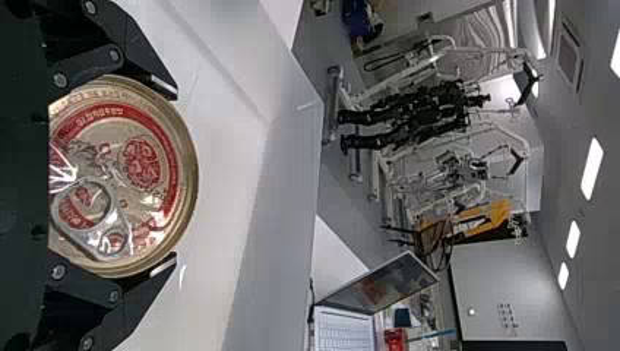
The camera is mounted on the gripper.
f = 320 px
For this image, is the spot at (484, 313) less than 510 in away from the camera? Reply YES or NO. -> YES.
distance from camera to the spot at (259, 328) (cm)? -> The spot at (259, 328) sits about 28.9 cm away.
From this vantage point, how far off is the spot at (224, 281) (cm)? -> Its depth is about 31.6 cm.
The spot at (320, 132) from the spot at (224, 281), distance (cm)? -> About 20.3 cm.
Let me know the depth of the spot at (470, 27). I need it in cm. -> Looks like 423.3 cm.
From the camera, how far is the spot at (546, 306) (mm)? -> Somewhere near 6325 mm.
